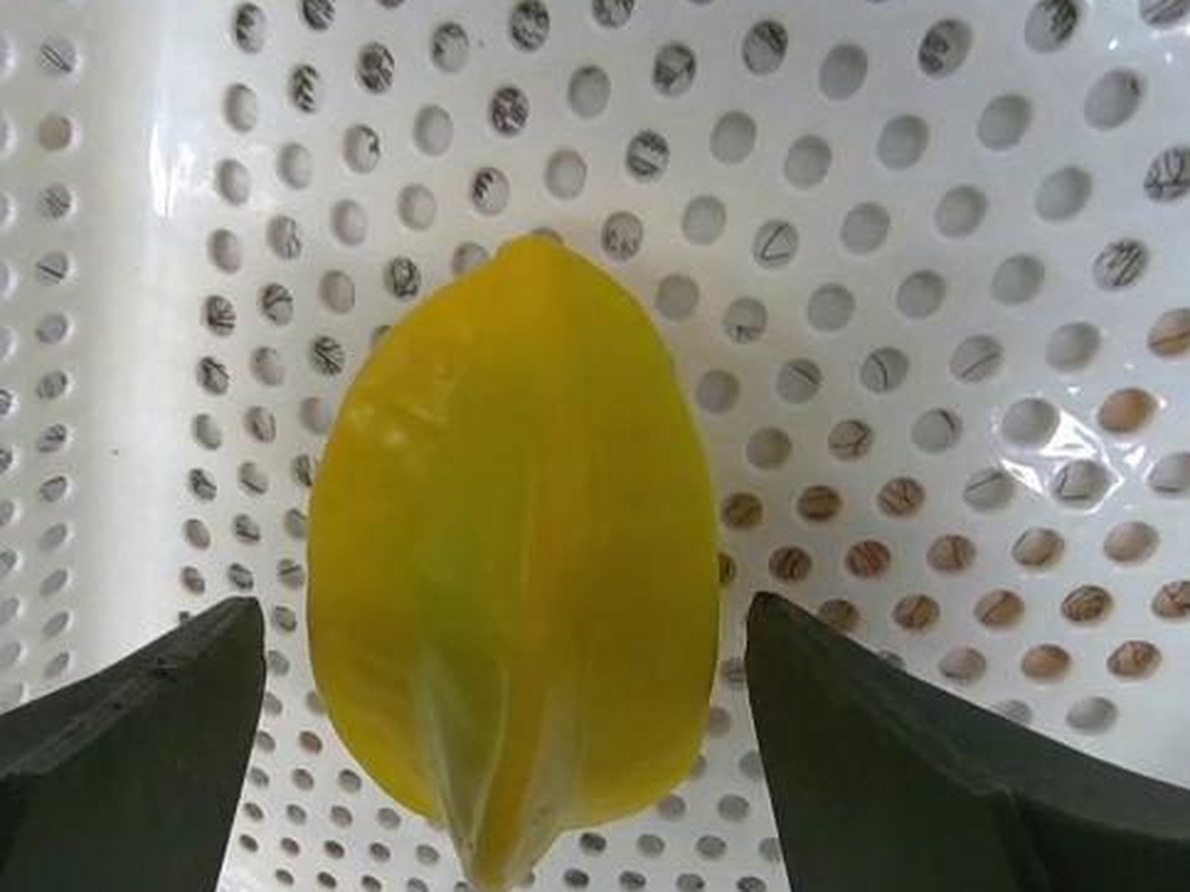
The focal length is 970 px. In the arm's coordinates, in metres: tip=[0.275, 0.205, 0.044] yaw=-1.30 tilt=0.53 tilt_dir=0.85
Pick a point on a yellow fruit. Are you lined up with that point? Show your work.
Yellow fruit: pixel (516, 600)
Spot straight below the gripper: (504, 618)
Gap right in the image ≈ 0.011 m
Gap up in the image ≈ 0.021 m
Image right, in the arm's axes = (cos(yaw), sin(yaw)) = (cos(-1.30), sin(-1.30)) = (0.267, -0.964)
Image up, in the arm's axes = (-sin(yaw), cos(yaw)) = (0.964, 0.267)
Move = gap right * image right + gap up * image up = 0.011 * (0.267, -0.964) + 0.021 * (0.964, 0.267) = (0.023, -0.005) m
Target = tip + move = (0.275, 0.205) + (0.023, -0.005) = (0.298, 0.200) m
Length of the move = sqrt(0.023^2 + (-0.005)^2) = 0.024 m
Lined up (within 0.02 m)? 0.024 >= 0.02, so no
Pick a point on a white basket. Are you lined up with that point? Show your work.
White basket: pixel (99, 168)
Spot straight below the gripper: (504, 618)
Gap right in the image ≈ -0.074 m
Gap up in the image ≈ 0.062 m
Image right, in the arm's axes = (cos(yaw), sin(yaw)) = (cos(-1.30), sin(-1.30)) = (0.267, -0.964)
Image up, in the arm's axes = (-sin(yaw), cos(yaw)) = (0.964, 0.267)
Move = gap right * image right + gap up * image up = -0.074 * (0.267, -0.964) + 0.062 * (0.964, 0.267) = (0.040, 0.088) m
Target = tip + move = (0.275, 0.205) + (0.040, 0.088) = (0.315, 0.293) m
Length of the move = sqrt(0.040^2 + 0.088^2) = 0.097 m
Lined up (within 0.02 m)? 0.097 >= 0.02, so no
